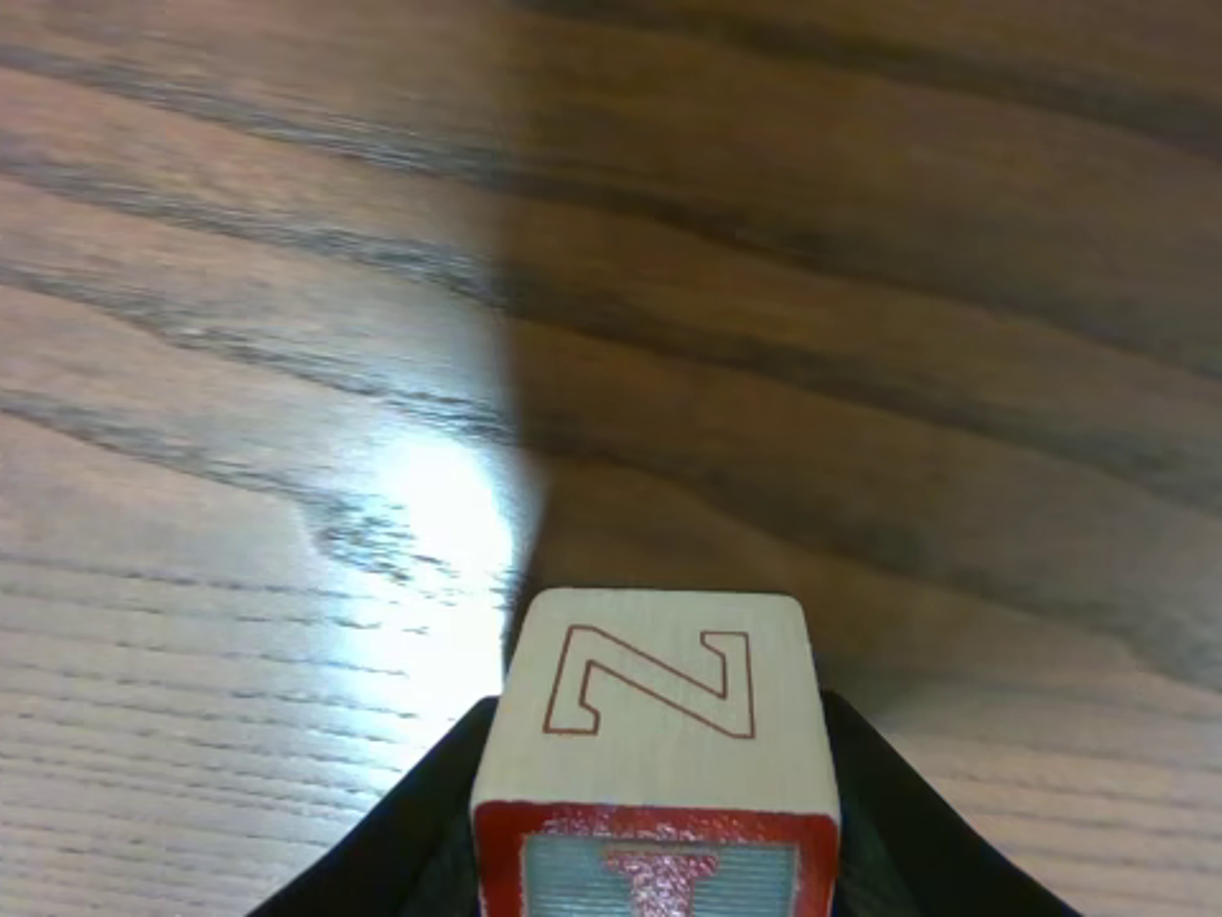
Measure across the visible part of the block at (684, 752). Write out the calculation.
Physical span ≈ 3.0 cm
Edge pixels: (484, 752), (828, 752)
Span in the image = 828 - 484 = 344 px
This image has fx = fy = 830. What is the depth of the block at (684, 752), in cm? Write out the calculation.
Depth = focal length × physical span / span in the image = 830 × 3.0 / 344 = 7.2 cm
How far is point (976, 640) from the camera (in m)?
0.093
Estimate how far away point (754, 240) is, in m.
0.076
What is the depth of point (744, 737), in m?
0.073
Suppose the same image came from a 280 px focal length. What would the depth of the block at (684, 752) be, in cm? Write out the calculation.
Depth = focal length × physical span / span in the image = 280 × 3.0 / 344 = 2.4 cm
